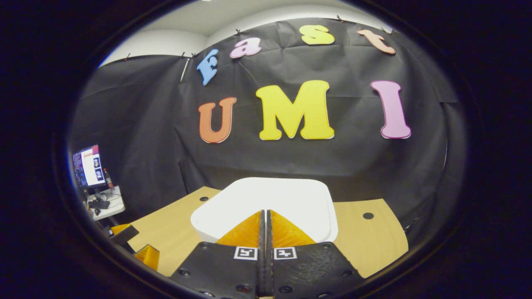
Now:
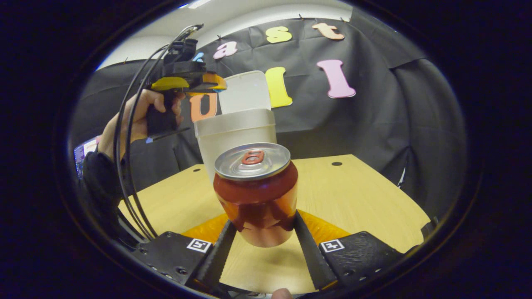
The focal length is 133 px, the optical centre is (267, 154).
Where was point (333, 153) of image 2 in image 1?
[366, 198]
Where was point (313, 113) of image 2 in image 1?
[358, 153]
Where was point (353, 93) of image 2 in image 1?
[408, 133]
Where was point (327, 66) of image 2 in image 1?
[384, 89]
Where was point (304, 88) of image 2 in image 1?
[352, 117]
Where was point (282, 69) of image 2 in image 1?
[325, 84]
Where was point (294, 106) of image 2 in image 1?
[335, 141]
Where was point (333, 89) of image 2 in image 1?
[388, 126]
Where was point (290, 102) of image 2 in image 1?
[331, 135]
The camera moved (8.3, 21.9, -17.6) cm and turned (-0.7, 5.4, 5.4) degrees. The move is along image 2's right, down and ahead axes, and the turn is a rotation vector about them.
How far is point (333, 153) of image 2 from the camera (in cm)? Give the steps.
Same point in image 1: (366, 198)
Lens distortion: too large to triangulate
Estimated depth ≈ 72.8 cm
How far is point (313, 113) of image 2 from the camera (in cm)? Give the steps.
Same point in image 1: (358, 153)
Lens distortion: too large to triangulate
Estimated depth ≈ 68.1 cm
